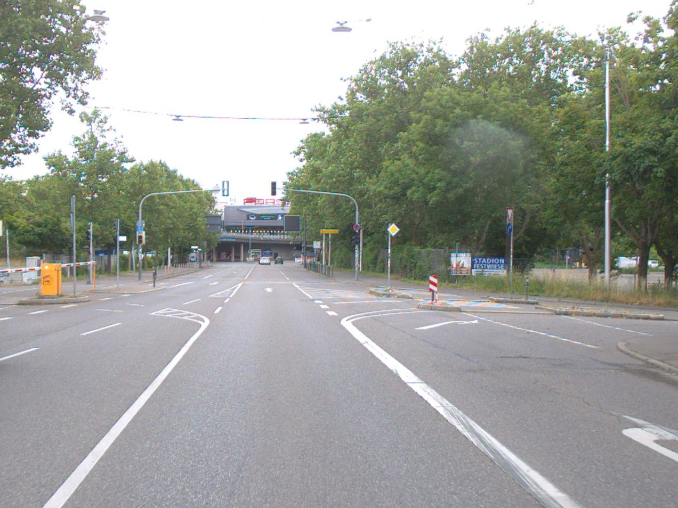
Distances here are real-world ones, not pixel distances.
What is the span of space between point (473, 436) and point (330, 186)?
61.0 meters

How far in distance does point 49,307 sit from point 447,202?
30798mm

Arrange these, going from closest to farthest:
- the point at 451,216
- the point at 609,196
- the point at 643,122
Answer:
the point at 643,122
the point at 609,196
the point at 451,216

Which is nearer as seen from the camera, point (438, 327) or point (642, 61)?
point (438, 327)

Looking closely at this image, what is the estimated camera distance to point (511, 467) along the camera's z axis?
6.52 metres

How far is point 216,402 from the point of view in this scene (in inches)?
359

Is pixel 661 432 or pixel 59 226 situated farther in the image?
pixel 59 226

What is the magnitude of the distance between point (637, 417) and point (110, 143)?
58.3 m

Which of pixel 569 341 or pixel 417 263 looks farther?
pixel 417 263

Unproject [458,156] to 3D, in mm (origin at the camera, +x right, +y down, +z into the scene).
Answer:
(7493, -5818, 54612)

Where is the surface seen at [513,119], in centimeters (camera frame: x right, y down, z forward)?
(926, -687, 4671)

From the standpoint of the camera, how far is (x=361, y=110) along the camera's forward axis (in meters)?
68.1

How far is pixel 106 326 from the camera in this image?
61.7ft

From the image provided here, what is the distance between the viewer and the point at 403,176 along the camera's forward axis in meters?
51.1

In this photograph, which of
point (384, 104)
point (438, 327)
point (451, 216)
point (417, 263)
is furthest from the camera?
point (384, 104)

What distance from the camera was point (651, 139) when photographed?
37236 millimetres

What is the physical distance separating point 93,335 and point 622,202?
3173cm

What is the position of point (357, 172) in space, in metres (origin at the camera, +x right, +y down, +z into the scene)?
(1.33, -5.73, 63.78)

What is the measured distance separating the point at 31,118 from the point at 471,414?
30009 millimetres

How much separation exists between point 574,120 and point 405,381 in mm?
38434

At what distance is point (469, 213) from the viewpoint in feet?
166

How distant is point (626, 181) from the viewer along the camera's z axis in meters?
47.2

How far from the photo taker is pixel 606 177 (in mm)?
40472
